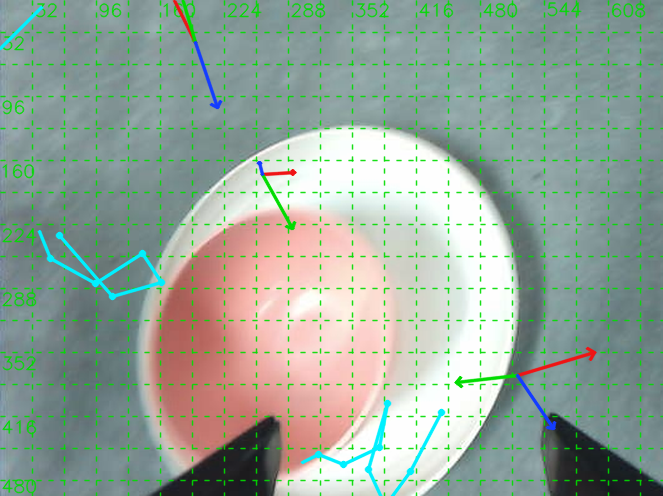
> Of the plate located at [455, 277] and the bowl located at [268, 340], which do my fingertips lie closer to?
The plate.
